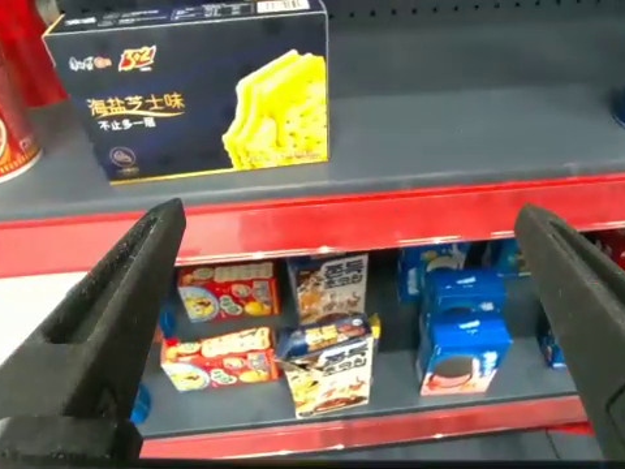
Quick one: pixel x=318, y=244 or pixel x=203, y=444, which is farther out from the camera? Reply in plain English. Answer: Of the pair pixel x=203, y=444 and pixel x=318, y=244, the one farther out is pixel x=203, y=444.
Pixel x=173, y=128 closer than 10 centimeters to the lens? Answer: No.
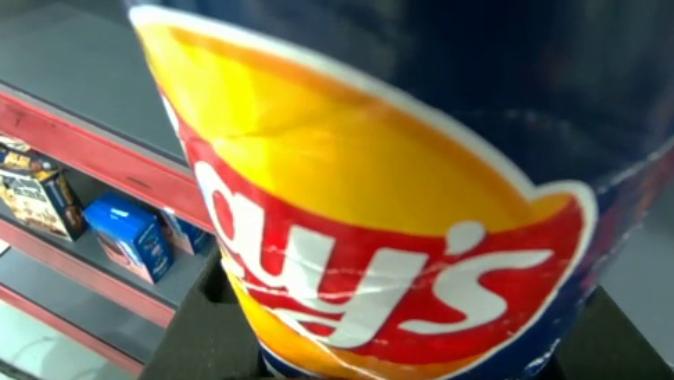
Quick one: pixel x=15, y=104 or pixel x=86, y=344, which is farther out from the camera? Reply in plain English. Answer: Of the pair pixel x=86, y=344 and pixel x=15, y=104, the one farther out is pixel x=86, y=344.
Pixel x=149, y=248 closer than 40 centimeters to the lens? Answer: No.
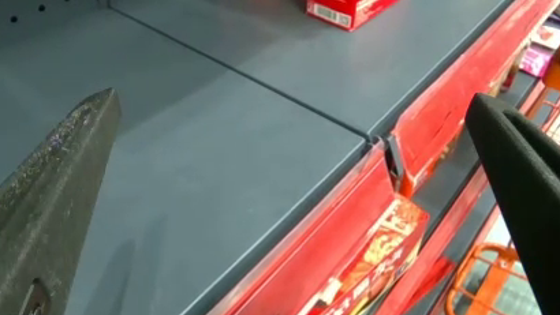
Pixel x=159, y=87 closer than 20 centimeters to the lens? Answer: No.
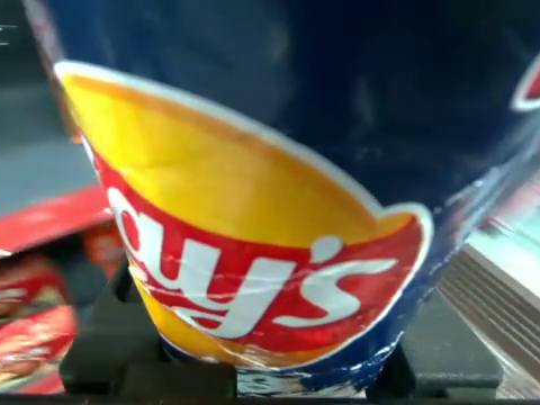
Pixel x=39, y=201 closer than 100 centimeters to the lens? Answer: Yes.
